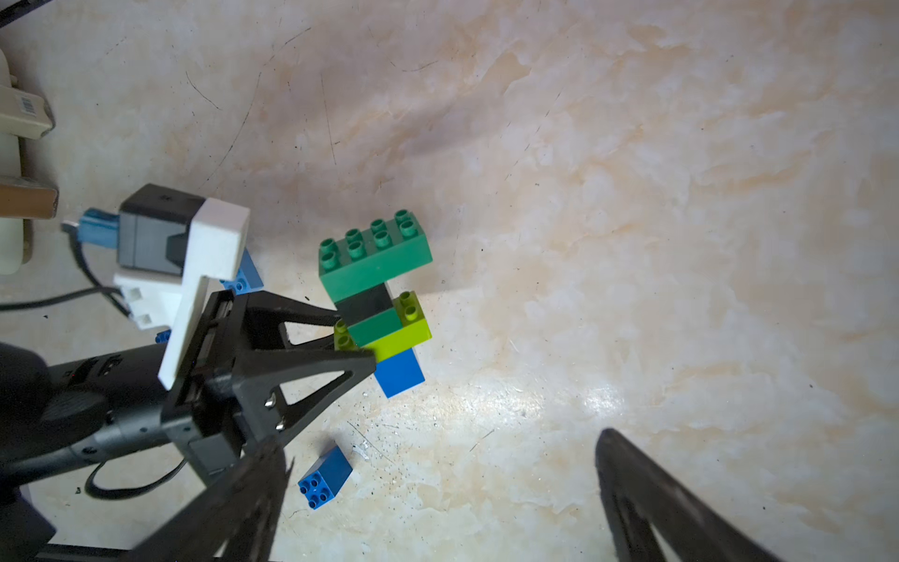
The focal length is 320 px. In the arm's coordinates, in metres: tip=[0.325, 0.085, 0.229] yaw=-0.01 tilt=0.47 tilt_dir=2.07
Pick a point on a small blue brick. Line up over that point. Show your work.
Small blue brick: at (326, 476)
Where the gripper would land: (494, 315)
Error right in the image ≈ -0.166 m
Error up in the image ≈ -0.163 m
Image right, in the arm's axes = (cos(yaw), sin(yaw)) = (cos(-0.01), sin(-0.01)) = (1.000, -0.010)
Image up, in the arm's axes = (-sin(yaw), cos(yaw)) = (0.010, 1.000)
Move = error right * image right + error up * image up = -0.166 * (1.000, -0.010) + (-0.163) * (0.010, 1.000) = (-0.168, -0.161) m
Target = tip + move = (0.325, 0.085) + (-0.168, -0.161) = (0.157, -0.076) m
Length of the move = sqrt((-0.168)^2 + (-0.161)^2) = 0.233 m
Lined up before the move (within 0.02 m)? 0.233 >= 0.02, so no
